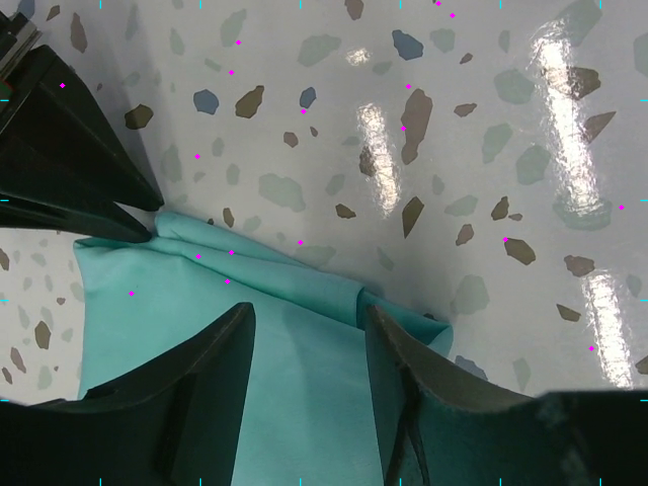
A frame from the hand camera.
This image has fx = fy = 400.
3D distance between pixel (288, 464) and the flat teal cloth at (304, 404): 0.033 m
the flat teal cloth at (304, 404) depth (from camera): 0.191 m
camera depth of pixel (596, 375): 0.162 m
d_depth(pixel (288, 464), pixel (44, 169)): 0.034 m
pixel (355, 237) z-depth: 0.188 m
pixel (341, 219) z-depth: 0.189 m
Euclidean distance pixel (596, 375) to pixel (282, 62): 0.195 m
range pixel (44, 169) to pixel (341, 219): 0.128 m
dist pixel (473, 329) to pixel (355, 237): 0.067 m
